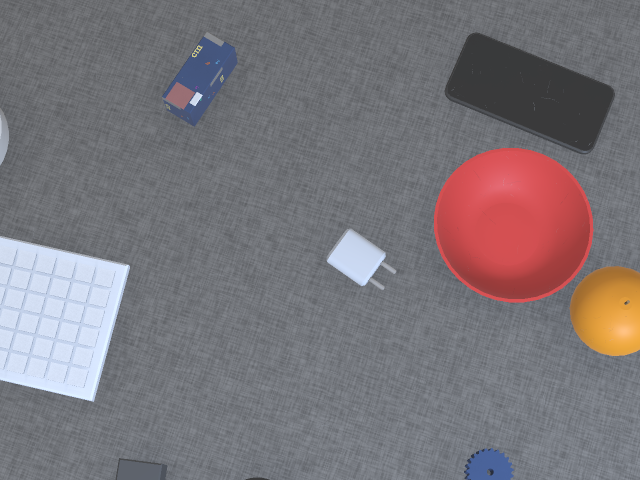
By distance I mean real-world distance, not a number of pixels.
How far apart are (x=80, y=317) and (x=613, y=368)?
0.495 meters

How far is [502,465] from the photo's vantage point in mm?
1069

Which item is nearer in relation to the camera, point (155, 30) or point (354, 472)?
point (354, 472)

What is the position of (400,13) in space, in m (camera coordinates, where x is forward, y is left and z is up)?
(1.191, -0.080, 0.225)

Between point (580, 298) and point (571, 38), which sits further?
point (571, 38)

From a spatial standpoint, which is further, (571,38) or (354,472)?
(571,38)

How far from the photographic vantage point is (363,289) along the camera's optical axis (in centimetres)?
112.8

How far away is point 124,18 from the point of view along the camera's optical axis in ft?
3.905

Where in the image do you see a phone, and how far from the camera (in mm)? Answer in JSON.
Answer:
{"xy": [530, 93], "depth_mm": 1163}

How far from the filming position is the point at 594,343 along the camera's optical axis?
106.7cm

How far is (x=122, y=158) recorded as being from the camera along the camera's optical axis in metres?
1.158

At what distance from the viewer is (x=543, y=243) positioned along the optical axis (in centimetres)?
113.3

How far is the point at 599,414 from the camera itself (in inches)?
43.34

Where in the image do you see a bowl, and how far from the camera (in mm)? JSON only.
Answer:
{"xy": [513, 225], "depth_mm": 1137}

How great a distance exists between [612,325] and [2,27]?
2.143 feet

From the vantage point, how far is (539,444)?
1095mm

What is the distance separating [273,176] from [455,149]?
17.8 centimetres

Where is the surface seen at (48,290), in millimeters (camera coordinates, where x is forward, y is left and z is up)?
(1114, 252, -47)

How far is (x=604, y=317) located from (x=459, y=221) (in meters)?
0.167
